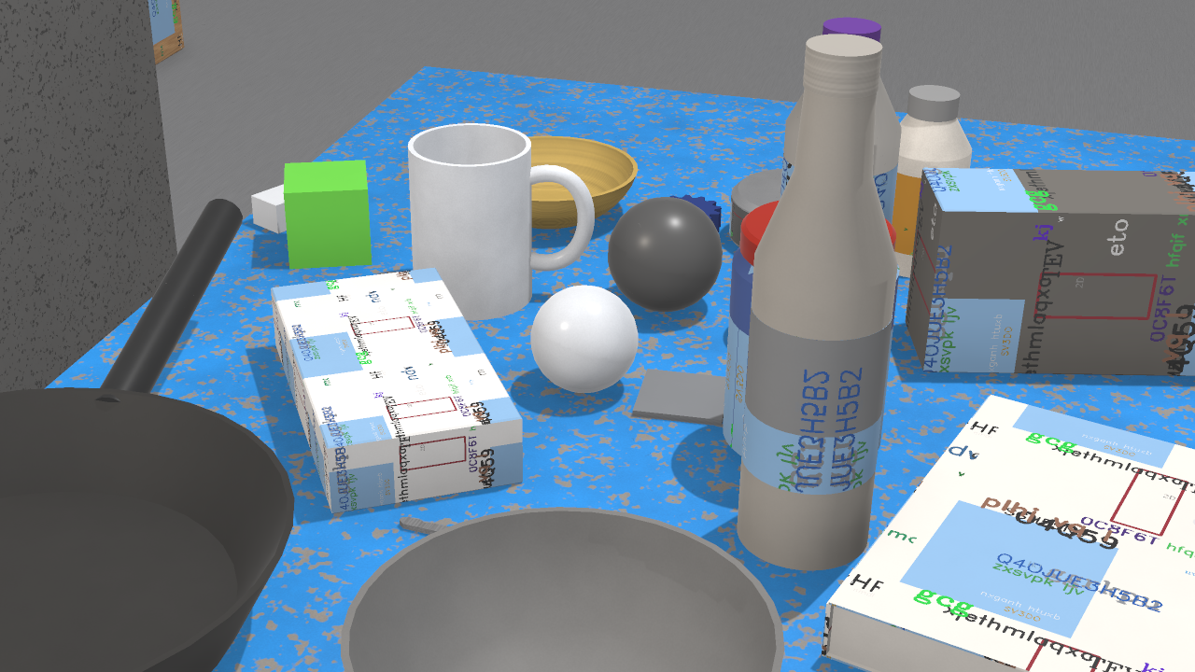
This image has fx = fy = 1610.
Query: is the tile at pixel (x=681, y=398) nearer to camera compared to the cube at pixel (x=327, y=214)
Result: Yes.
Query: Depth estimate for the ball at pixel (x=665, y=254), please. I need it in centimetres.
Result: Approx. 90.0 centimeters.
Query: distance camera pixel (x=768, y=210)
I need it in centimetres.
Result: Approx. 77.2 centimeters.
Query: From this vantage point, how far off is the box at pixel (x=394, y=390) in centimetres?
Result: Approx. 77.8 centimeters.
Query: How far into the scene is pixel (x=554, y=448), counting from the camera in centimetres?
Result: Approx. 80.3 centimeters.
